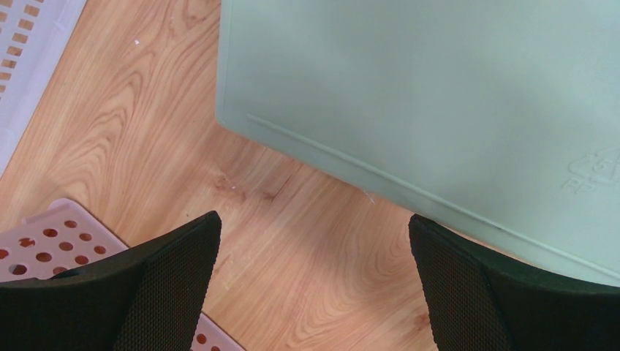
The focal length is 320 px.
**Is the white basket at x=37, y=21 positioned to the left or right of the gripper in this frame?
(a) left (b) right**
a

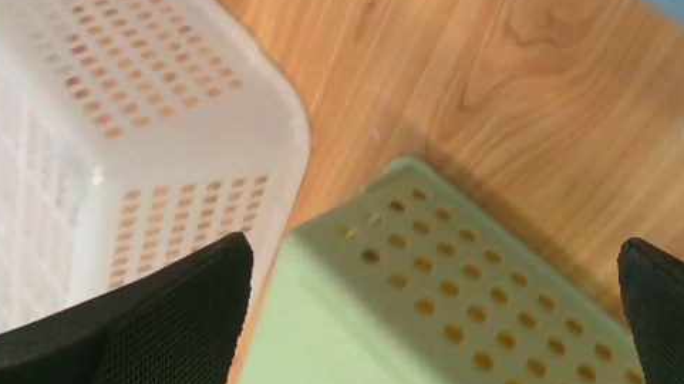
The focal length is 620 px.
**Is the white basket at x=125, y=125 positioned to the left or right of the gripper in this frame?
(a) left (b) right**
a

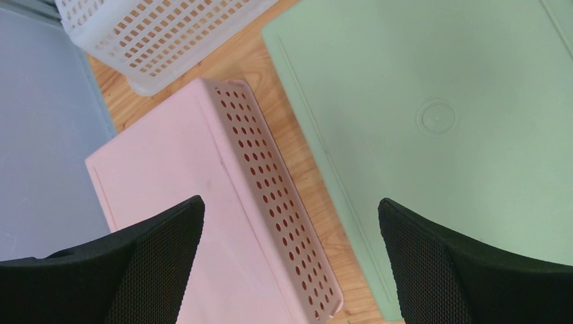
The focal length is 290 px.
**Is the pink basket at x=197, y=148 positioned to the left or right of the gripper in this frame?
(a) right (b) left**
b

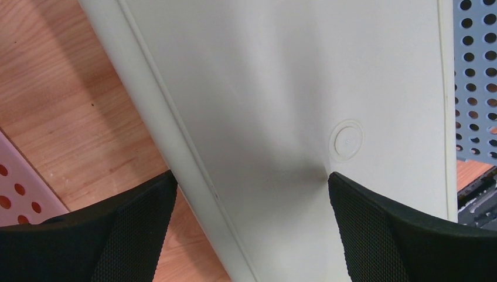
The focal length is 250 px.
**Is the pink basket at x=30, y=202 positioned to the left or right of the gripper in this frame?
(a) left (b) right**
a

